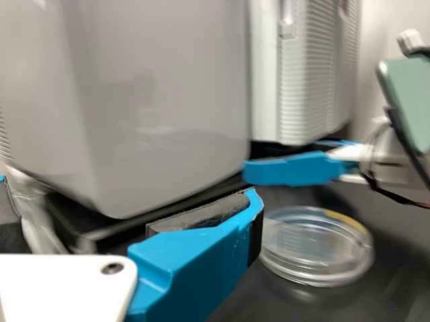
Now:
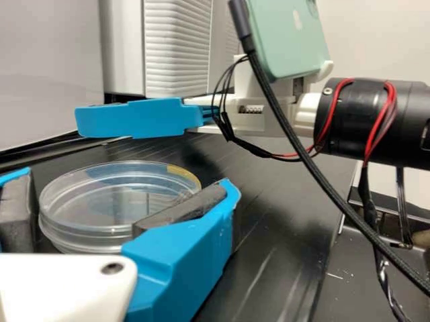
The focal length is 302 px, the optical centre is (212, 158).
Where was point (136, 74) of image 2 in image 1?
[271, 124]
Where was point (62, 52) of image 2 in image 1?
[225, 118]
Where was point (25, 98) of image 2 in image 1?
[205, 155]
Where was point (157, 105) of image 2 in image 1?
[308, 160]
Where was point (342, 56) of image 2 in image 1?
out of view
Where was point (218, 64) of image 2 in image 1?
[339, 104]
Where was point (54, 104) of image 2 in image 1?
[219, 156]
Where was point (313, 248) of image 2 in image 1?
out of view
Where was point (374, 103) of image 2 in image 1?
out of view
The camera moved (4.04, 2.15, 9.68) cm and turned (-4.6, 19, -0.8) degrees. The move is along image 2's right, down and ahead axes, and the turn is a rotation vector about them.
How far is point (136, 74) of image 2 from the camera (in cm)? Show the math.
Same point in image 1: (271, 124)
Lens distortion: small
Without the rotation = (271, 124) rotated by (4.6, -19, 0.8) degrees = (171, 100)
Shift in x = 171 − 136 = 35 px
Pixels from centre = 171 − 212 = -41 px
Depth = (focal length × move right − pixels from centre × move ahead) ÷ shift = (302 × 4.04 − (-41) × 9.68) ÷ 35 = (1220.08 − (-396.88)) ÷ 35 = 1616.96 ÷ 35 = 46.2 cm
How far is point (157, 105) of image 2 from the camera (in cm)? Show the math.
Same point in image 1: (308, 160)
Lens distortion: small
Without the rotation = (308, 160) rotated by (4.6, -19, 0.8) degrees = (205, 137)
Shift in x = 205 − 157 = 48 px
Pixels from centre = 205 − 212 = -7 px
Depth = (focal length × move right − pixels from centre × move ahead) ÷ shift = (302 × 4.04 − (-7) × 9.68) ÷ 48 = (1220.08 − (-67.76)) ÷ 48 = 1287.84 ÷ 48 = 26.8 cm
